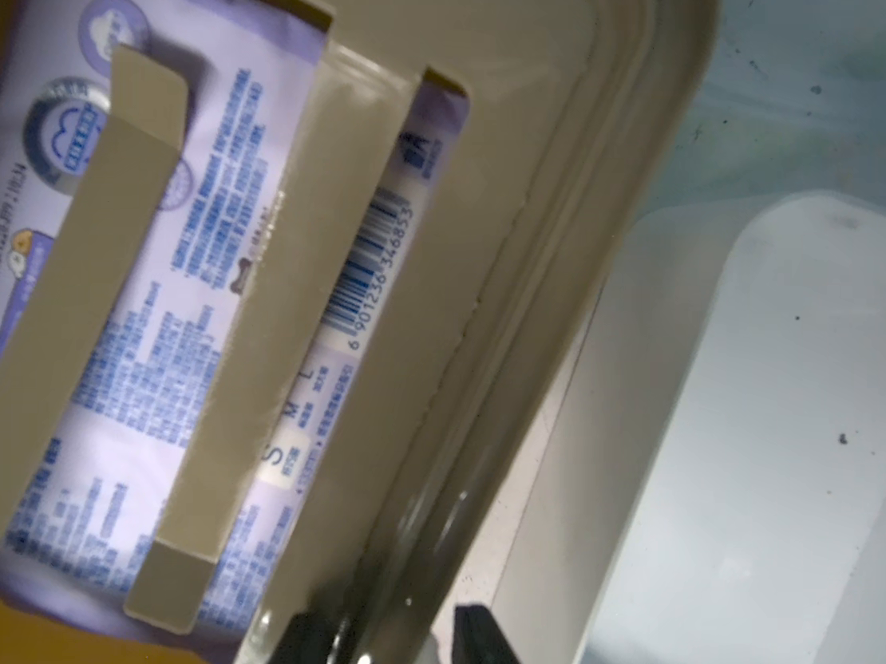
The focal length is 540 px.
For someone facing the lens head-on, which arm, right or left, could reach the open white box at (x=845, y=448) without crossing their body? Answer: left
Which image direction, left or right, takes a centred tool away from the purple tissue paper pack at (x=183, y=240)? Answer: right
Laying a cloth over one half of the frame, left or right, which half leaves the purple tissue paper pack at (x=183, y=240) uncovered? Answer: right
